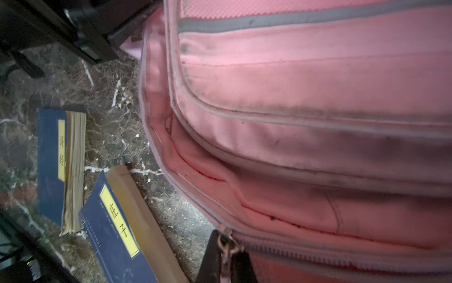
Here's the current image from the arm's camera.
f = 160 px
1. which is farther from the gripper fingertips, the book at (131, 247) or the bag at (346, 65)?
the book
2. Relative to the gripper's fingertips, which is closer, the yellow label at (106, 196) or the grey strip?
the grey strip
